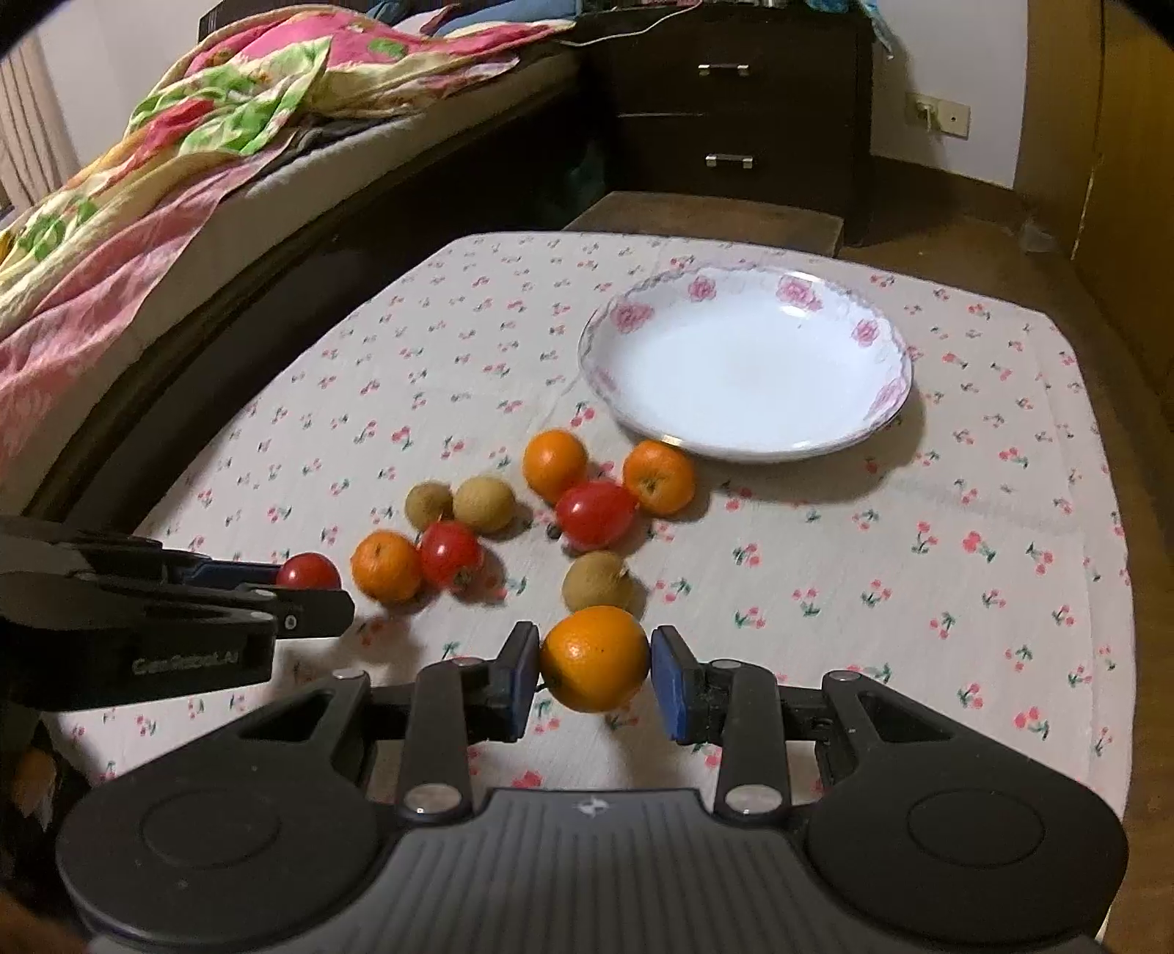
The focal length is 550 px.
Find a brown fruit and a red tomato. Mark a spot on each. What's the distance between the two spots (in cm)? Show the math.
Brown fruit: at (430, 501), depth ≈ 25.6 cm
Red tomato: at (450, 551), depth ≈ 23.0 cm
Gap in the image plane ≈ 2.8 cm
Depth gap = 25.6 - 23.0 = 2.6 cm
Straight-line distance = √(gap in the image plane² + depth gap²) = √(2.8² + 2.6²) = 3.8 cm
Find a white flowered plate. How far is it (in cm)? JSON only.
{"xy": [752, 365], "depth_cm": 30.6}
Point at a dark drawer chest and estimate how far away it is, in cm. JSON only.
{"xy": [735, 100], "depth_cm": 78.6}
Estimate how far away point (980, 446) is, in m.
0.247
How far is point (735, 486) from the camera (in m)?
0.256
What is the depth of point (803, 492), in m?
0.249
